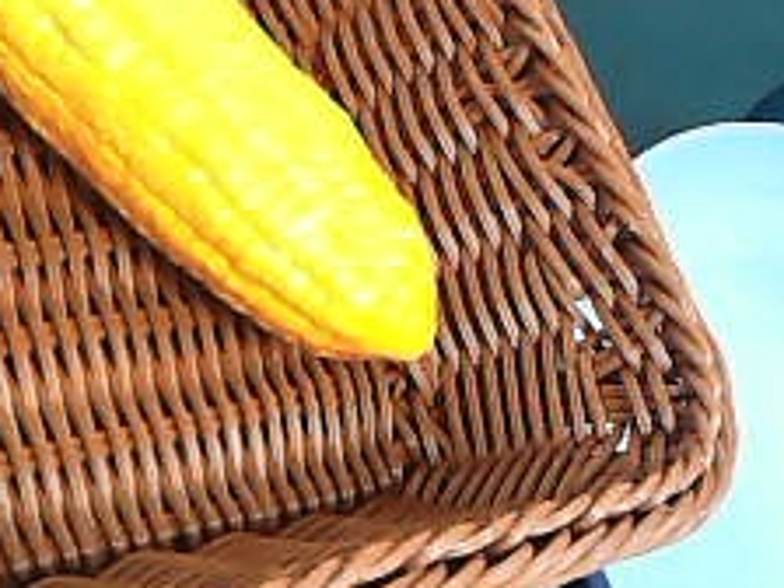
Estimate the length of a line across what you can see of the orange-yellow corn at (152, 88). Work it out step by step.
True size ≈ 4.5 cm
Endpoints: (74, 163), (242, 4)
Apparent size = √((242 - 74)² + (163 - 4)²) = 231 px
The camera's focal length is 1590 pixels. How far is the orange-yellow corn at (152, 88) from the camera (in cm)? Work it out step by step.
Depth = focal length · true size / apparent size = 1590 · 4.5 / 231 = 31.0 cm
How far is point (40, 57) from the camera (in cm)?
30.0
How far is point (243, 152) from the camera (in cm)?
30.0
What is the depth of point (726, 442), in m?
0.317
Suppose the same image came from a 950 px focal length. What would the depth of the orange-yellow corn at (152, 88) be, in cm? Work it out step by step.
Depth = focal length · true size / apparent size = 950 · 4.5 / 231 = 18.5 cm
